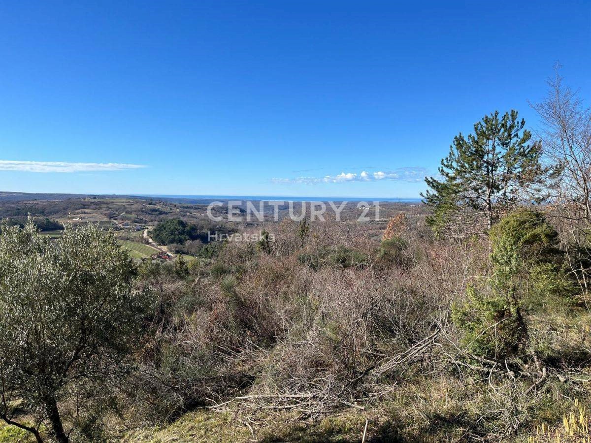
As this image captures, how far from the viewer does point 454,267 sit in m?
7.12

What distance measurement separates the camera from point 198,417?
5844 millimetres

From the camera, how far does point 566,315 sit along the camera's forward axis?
6770mm

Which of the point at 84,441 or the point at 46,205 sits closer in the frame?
the point at 84,441

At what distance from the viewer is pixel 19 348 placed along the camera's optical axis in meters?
4.11

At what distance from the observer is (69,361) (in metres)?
4.77

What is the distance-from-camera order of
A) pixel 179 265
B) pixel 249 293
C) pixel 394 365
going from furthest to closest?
pixel 179 265
pixel 249 293
pixel 394 365

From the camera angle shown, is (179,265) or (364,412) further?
(179,265)

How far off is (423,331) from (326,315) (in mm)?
2283

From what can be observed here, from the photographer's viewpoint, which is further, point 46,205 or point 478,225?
point 46,205

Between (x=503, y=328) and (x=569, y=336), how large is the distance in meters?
1.88

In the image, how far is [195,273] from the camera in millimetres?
16156

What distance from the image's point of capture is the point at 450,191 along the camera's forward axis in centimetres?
1475

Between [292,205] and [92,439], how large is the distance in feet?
131

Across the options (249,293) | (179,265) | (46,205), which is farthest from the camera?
(46,205)

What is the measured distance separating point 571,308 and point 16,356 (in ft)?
36.7

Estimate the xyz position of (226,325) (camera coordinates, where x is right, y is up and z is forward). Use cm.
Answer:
(-211, -316, 873)

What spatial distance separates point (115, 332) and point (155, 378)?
6.10ft

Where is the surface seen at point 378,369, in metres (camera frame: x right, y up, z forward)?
(1.53, -2.73, 5.25)

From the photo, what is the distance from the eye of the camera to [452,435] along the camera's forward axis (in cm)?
371

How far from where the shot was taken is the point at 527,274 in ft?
25.3

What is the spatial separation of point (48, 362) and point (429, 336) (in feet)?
20.8

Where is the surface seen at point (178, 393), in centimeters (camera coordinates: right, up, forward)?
(-261, -383, 637)
